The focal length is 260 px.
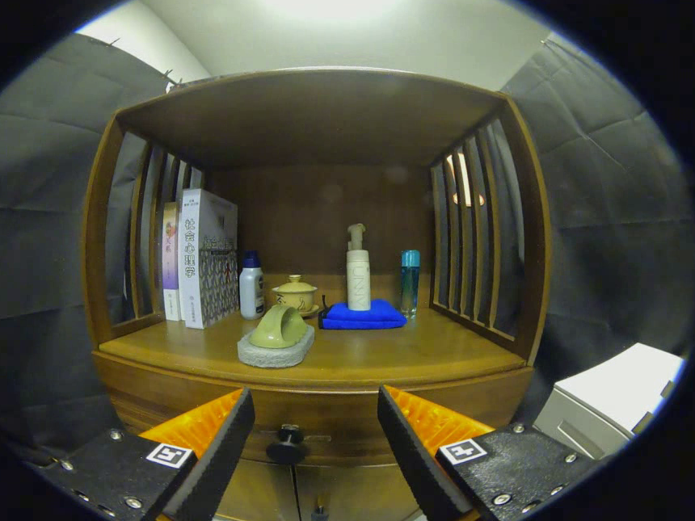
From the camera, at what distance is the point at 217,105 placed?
27.3 centimetres

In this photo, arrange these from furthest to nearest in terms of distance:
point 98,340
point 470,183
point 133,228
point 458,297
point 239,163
point 239,163, point 458,297, point 470,183, point 133,228, point 98,340

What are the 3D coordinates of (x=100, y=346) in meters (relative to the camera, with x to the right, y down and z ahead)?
(-0.305, 0.118, 0.204)

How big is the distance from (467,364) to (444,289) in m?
0.286

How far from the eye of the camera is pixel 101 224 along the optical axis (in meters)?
0.218

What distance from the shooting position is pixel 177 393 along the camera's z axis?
19.9cm

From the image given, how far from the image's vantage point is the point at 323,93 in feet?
0.918

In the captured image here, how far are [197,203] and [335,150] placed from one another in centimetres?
28.5

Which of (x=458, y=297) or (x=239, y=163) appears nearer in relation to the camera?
(x=458, y=297)

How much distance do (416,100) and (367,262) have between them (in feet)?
1.096

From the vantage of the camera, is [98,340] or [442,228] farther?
[442,228]

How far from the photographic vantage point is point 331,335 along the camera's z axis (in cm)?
36.1

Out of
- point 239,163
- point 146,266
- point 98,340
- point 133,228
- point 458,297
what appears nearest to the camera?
point 98,340

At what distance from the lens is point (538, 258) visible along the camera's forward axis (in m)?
0.238

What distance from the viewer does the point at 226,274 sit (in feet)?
1.466

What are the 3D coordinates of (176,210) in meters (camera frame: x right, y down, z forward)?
(-0.282, -0.104, 0.372)

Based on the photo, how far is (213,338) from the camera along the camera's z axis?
0.312 m

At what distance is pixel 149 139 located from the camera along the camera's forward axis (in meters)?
0.303

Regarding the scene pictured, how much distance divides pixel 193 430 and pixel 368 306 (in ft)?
1.365

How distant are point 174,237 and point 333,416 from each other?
0.385 metres

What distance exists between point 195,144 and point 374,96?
321 millimetres

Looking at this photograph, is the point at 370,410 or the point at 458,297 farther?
the point at 458,297

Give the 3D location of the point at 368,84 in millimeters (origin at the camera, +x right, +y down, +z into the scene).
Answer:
(37, -254, 261)
